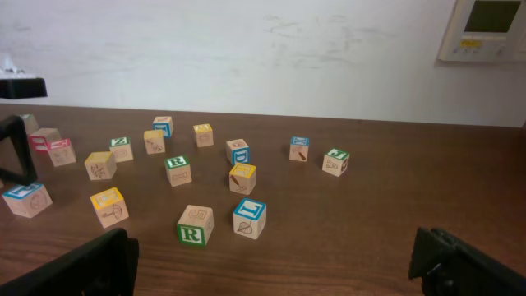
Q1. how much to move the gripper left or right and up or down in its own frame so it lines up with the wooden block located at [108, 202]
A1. 17.9cm to the left, 11.7cm down

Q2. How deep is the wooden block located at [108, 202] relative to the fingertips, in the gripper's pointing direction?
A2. 18.3cm

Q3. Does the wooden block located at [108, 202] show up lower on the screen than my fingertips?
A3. no

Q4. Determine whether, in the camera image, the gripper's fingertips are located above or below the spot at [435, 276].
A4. above

